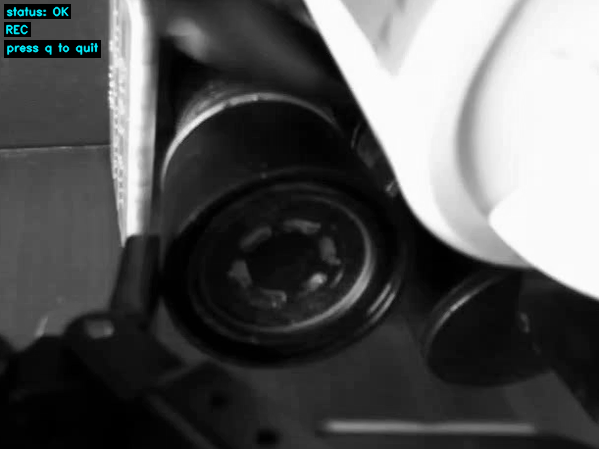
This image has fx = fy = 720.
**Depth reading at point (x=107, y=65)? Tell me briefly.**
Somewhere near 29.3cm.

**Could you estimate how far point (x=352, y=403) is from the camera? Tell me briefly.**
23.9cm, roughly.

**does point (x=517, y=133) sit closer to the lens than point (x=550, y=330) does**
yep

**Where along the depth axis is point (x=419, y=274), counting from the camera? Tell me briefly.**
The camera is 19.9cm from point (x=419, y=274).

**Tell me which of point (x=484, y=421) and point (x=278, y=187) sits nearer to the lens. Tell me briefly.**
Looks like point (x=278, y=187).

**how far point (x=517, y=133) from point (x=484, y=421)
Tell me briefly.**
Best guess: 16.6cm.

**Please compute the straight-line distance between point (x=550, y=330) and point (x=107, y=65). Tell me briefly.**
Roughly 20.8cm in a straight line.

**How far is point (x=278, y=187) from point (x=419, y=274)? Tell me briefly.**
roughly 6.0cm

